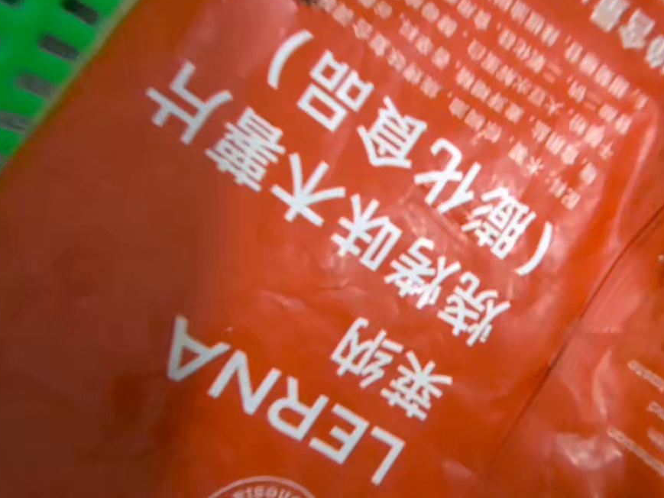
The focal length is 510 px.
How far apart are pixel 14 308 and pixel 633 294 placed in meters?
0.111

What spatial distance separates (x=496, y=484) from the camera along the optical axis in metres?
0.101

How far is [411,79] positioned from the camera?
94mm

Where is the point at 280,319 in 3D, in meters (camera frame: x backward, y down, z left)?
(-0.100, 0.012, 0.008)

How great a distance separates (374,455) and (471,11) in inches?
3.15

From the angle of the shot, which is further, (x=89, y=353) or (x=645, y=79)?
(x=89, y=353)

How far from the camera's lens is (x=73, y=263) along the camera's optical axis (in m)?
0.104

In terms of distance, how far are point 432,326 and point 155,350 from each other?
0.159 ft

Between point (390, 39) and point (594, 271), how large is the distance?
5.7 centimetres

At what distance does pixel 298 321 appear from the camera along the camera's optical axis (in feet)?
0.327

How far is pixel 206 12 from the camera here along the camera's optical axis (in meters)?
0.100

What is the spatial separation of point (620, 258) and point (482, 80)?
4.2 cm

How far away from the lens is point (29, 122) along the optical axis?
103mm

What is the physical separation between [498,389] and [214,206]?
0.062 metres

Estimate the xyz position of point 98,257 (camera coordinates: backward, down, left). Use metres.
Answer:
(-0.104, 0.001, 0.038)

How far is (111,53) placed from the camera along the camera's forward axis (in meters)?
0.103

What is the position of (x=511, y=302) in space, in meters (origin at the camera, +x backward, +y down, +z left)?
(-0.094, 0.010, -0.034)

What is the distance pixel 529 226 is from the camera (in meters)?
0.092

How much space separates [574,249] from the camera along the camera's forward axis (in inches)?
3.58
